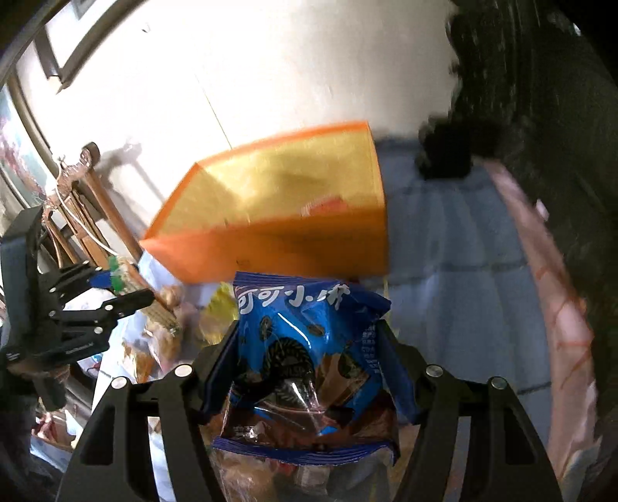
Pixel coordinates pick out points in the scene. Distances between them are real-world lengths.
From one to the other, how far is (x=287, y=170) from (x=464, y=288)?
1.088 ft

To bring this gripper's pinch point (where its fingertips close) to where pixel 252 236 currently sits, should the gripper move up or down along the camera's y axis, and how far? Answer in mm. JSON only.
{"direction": "up", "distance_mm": 62}

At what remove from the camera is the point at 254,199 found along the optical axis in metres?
0.448

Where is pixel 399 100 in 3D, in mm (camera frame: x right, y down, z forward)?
(158, -278, 321)

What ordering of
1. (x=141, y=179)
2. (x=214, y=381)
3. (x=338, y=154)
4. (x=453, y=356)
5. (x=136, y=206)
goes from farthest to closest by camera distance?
(x=136, y=206), (x=141, y=179), (x=338, y=154), (x=453, y=356), (x=214, y=381)

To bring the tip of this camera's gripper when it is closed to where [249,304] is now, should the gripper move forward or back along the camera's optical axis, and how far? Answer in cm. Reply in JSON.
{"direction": "back", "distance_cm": 2.1}

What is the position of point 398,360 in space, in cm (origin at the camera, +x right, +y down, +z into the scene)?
(3.4, 3.8, 8.1)

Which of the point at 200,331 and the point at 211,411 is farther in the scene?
the point at 200,331

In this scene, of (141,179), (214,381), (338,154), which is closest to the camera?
(214,381)

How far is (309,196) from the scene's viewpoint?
1.326 feet

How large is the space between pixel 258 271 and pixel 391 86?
0.366 m

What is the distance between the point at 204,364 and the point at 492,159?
47.2 cm

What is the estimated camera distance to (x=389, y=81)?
297 millimetres

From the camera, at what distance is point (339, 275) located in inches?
11.20

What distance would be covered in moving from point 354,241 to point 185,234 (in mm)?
190

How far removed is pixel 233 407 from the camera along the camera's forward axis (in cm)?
8.4

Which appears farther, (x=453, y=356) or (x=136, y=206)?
(x=136, y=206)

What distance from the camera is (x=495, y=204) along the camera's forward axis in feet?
0.952

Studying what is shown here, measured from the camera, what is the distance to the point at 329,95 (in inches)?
13.26

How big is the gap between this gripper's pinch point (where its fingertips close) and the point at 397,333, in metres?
0.146

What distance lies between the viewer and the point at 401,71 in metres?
0.277

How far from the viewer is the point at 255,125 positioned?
1.307ft

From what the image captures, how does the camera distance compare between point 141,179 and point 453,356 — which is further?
point 141,179

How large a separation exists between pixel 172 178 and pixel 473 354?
2.261ft

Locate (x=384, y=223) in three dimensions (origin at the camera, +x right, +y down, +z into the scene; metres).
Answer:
(0.069, -0.035, 0.209)

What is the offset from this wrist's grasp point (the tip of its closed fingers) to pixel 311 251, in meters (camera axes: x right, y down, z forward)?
(0.002, -0.047, 0.122)

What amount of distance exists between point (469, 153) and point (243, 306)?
0.405 m
